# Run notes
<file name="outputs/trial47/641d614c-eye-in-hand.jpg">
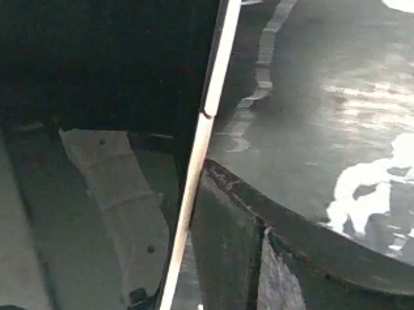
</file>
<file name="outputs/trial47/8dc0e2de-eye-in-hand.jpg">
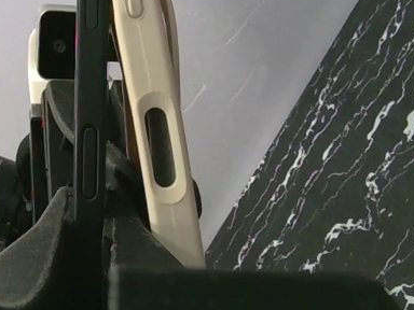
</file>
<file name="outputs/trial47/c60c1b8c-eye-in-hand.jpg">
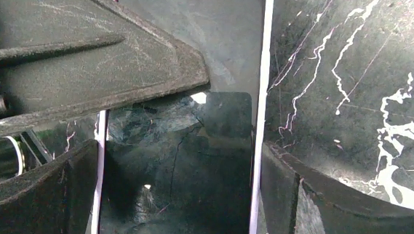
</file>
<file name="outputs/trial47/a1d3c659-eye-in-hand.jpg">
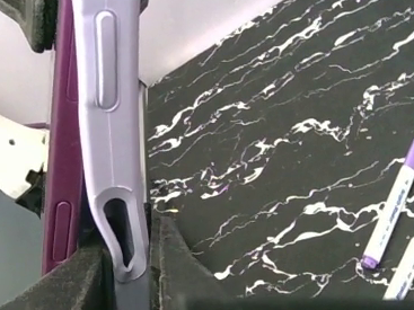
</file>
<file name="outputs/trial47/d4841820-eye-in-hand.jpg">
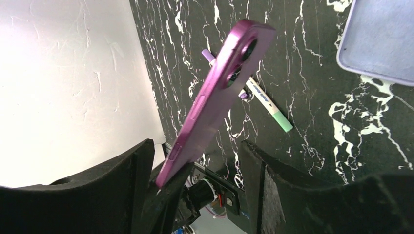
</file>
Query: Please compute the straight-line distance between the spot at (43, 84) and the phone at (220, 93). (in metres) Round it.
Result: ~0.61 metres
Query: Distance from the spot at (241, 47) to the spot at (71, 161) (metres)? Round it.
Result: ~0.67 metres
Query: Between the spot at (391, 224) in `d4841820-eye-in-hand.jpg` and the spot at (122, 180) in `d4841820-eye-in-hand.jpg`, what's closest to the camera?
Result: The spot at (391, 224) in `d4841820-eye-in-hand.jpg`
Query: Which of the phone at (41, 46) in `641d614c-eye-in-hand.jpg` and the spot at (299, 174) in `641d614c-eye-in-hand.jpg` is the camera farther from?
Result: The spot at (299, 174) in `641d614c-eye-in-hand.jpg`
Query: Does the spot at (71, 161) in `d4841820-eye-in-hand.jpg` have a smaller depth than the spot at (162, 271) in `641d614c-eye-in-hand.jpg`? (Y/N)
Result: N
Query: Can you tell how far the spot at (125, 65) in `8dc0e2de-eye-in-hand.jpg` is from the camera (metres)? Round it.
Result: ~0.11 metres
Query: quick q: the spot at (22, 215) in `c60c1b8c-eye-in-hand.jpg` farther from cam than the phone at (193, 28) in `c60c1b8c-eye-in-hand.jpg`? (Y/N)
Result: N
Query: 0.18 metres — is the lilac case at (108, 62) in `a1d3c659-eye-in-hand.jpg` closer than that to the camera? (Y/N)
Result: Y
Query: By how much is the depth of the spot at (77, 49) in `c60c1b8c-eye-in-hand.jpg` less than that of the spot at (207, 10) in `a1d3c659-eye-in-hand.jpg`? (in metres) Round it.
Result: 0.61 metres
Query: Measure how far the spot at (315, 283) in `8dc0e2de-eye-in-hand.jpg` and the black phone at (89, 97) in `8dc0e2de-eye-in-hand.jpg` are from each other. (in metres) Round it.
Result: ~0.09 metres
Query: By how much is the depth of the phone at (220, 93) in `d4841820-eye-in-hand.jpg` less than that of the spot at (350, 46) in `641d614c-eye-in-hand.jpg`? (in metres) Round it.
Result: 0.06 metres
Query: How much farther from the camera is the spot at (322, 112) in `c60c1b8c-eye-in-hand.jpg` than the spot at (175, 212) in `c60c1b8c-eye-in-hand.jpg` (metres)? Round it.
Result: ~0.05 metres
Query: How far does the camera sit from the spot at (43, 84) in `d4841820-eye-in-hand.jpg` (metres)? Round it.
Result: ~0.55 metres
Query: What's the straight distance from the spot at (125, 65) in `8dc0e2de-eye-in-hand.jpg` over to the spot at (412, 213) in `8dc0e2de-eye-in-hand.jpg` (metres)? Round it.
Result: ~0.45 metres
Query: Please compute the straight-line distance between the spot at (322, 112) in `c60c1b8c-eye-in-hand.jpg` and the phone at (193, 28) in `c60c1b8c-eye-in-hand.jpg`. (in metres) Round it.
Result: ~0.10 metres
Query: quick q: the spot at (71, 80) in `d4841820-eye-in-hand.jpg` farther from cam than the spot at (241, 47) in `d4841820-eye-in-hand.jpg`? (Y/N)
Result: Y
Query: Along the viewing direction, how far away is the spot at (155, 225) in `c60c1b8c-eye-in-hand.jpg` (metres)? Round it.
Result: ~0.15 metres
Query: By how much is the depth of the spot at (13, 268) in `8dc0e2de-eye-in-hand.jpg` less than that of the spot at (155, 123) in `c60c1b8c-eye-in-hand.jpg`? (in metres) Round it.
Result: 0.06 metres
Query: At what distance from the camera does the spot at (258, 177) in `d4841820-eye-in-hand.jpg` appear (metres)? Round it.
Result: ~0.10 metres
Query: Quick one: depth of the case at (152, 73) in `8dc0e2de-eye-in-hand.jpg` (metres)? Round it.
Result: ~0.11 metres
